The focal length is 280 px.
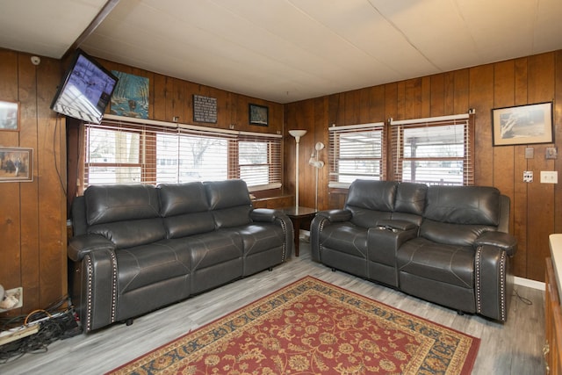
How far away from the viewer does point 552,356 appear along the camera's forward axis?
3.47 feet

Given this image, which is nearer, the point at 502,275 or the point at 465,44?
the point at 502,275

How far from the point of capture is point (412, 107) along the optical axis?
3.82 metres

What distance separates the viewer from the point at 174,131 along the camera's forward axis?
373 cm

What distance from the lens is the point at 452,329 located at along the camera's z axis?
224cm

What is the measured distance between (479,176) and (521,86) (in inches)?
40.8

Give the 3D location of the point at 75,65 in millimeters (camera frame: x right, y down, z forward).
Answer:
(-1681, -1001, 2326)

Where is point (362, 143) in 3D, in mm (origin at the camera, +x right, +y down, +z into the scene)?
(1249, -675, 4363)

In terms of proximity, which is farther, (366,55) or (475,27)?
(366,55)

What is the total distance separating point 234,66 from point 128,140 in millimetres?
1516

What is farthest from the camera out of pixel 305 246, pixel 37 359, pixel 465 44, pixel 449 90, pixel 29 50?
pixel 305 246

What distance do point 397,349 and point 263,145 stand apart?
3.71 meters

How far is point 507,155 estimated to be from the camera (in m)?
3.15

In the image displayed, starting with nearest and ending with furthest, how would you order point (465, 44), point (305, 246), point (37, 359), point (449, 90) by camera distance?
point (37, 359) < point (465, 44) < point (449, 90) < point (305, 246)

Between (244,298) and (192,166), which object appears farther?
(192,166)

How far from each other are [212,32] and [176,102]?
58.7 inches

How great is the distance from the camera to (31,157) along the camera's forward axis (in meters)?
2.39

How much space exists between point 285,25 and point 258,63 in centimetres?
92

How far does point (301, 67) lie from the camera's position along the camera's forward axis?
11.1 ft

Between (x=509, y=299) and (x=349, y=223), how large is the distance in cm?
175

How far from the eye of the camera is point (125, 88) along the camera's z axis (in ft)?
10.6

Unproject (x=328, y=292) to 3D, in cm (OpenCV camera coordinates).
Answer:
(49, 107, 289)

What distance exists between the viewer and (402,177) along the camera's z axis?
3967mm
